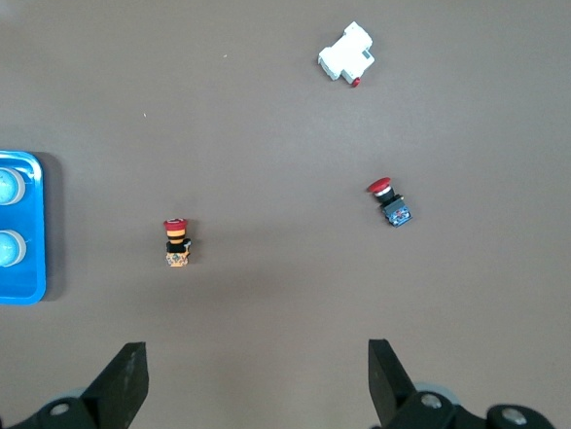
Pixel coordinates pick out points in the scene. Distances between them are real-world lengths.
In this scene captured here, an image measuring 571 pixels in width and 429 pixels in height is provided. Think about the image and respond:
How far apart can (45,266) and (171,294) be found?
0.22m

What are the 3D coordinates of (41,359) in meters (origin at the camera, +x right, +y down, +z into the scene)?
(-0.453, 0.269, 0.690)

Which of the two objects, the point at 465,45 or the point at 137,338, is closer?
the point at 465,45

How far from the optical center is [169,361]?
0.68 meters

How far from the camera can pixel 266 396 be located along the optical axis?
2.256 feet

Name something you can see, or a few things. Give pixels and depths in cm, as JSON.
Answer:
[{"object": "matte brown counter", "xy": [280, 92], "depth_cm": 62.2}]

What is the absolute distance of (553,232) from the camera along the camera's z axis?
2.094ft

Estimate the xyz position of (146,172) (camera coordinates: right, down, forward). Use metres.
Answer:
(-0.239, -0.072, 0.643)

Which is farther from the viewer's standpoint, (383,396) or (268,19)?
(268,19)

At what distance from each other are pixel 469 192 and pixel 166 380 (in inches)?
24.89

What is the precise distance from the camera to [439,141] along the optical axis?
2.050ft

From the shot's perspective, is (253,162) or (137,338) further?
(137,338)

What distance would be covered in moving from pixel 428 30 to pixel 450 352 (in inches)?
21.68

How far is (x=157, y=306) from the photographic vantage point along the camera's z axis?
2.203ft

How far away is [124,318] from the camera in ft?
2.22

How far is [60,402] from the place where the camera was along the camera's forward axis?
0.11 metres

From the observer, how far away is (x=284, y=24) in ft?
2.00

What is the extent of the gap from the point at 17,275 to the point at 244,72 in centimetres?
54.1
